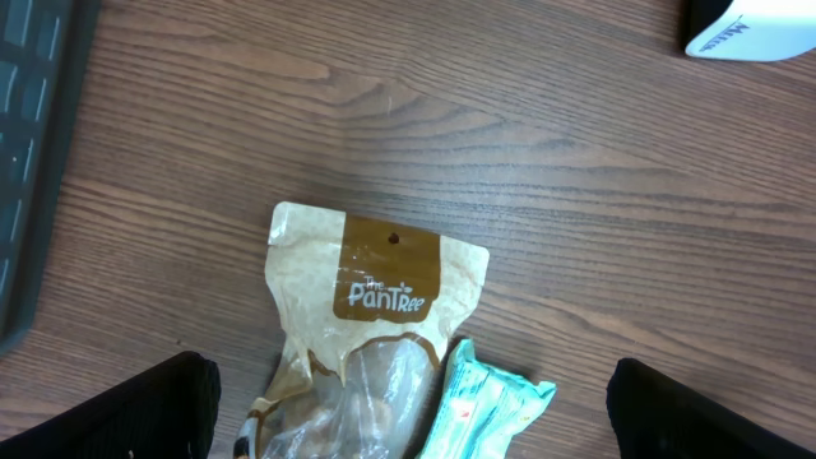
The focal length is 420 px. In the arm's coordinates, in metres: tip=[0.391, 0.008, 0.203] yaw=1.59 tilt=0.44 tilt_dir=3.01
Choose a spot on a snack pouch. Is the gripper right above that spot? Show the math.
Snack pouch: pixel (375, 281)
Where the gripper would land: (388, 281)
Offset right in the picture ≈ -0.008 m
Offset up in the picture ≈ 0.000 m
Picture right, in the arm's axes = (cos(yaw), sin(yaw)) = (cos(1.59), sin(1.59)) = (-0.019, 1.000)
Picture up, in the arm's axes = (-sin(yaw), cos(yaw)) = (-1.000, -0.019)
Move = offset right × picture right + offset up × picture up = -0.008 × (-0.019, 1.000) + 0.000 × (-1.000, -0.019) = (0.000, -0.008) m
Target = tip + move = (0.391, 0.008) + (0.000, -0.008) = (0.391, 0.000) m
Distance to move = √(0.000² + (-0.008)²) = 0.008 m
Lined up (within 0.02 m)? 0.008 < 0.02, so yes
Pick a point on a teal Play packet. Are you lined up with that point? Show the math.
Teal Play packet: pixel (491, 403)
Where the gripper would land: (388, 281)
Offset right in the picture ≈ 0.070 m
Offset up in the picture ≈ -0.085 m
Picture right, in the arm's axes = (cos(yaw), sin(yaw)) = (cos(1.59), sin(1.59)) = (-0.019, 1.000)
Picture up, in the arm's axes = (-sin(yaw), cos(yaw)) = (-1.000, -0.019)
Move = offset right × picture right + offset up × picture up = 0.070 × (-0.019, 1.000) + (-0.085) × (-1.000, -0.019) = (0.084, 0.072) m
Target = tip + move = (0.391, 0.008) + (0.084, 0.072) = (0.475, 0.080) m
Distance to move = √(0.084² + 0.072²) = 0.111 m
Lined up (within 0.02 m)? 0.111 ≥ 0.02, so no
